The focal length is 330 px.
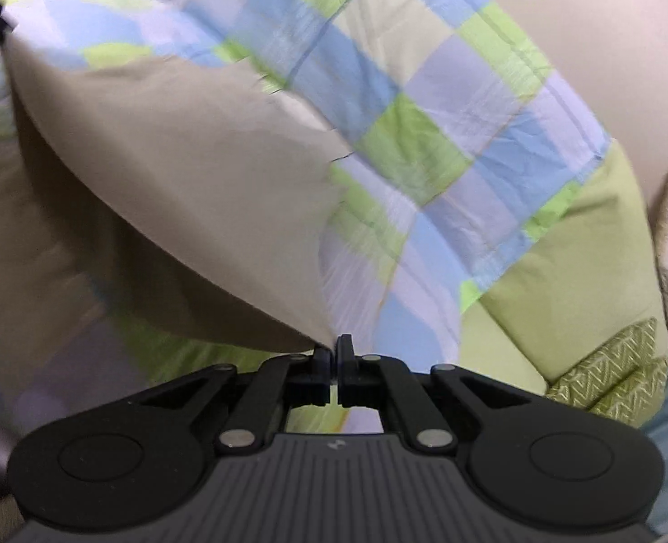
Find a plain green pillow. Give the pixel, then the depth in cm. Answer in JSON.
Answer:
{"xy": [570, 259], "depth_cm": 56.9}

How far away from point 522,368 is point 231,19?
3.321 ft

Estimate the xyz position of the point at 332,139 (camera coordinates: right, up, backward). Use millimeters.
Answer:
(-3, 225, -536)

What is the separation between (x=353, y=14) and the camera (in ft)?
1.420

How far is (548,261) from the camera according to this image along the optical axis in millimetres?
592

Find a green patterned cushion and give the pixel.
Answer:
(615, 376)

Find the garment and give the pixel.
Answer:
[32, 241]

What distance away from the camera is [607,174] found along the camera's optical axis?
1.476 feet

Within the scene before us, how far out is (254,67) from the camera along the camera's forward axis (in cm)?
53.1

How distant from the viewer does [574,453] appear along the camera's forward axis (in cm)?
4.3

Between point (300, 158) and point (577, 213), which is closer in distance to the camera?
point (300, 158)

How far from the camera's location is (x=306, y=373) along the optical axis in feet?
0.309

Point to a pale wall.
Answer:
(592, 24)

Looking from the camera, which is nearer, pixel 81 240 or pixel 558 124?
pixel 81 240

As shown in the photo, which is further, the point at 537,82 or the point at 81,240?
the point at 537,82

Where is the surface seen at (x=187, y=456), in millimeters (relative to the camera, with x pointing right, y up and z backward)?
(-27, -34, -50)

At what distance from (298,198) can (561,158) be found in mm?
472

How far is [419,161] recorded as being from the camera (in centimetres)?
55.2

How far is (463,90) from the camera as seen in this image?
1.512 feet

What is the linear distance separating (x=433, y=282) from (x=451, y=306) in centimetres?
5.1

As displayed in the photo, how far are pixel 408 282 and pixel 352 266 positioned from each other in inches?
4.13
